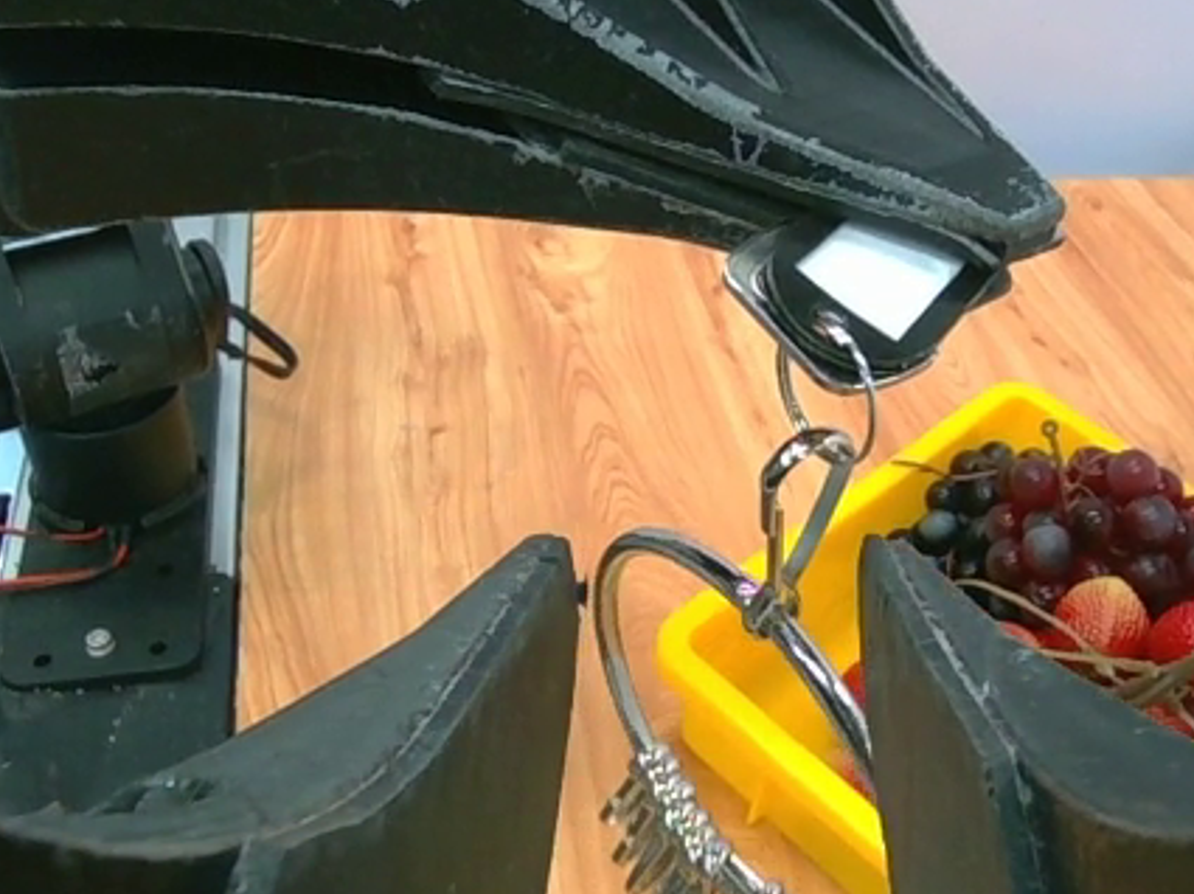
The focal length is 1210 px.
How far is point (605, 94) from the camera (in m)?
0.136
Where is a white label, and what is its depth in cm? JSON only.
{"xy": [872, 282], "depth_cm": 14.3}
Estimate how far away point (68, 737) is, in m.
0.433
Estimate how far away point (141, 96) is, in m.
0.133
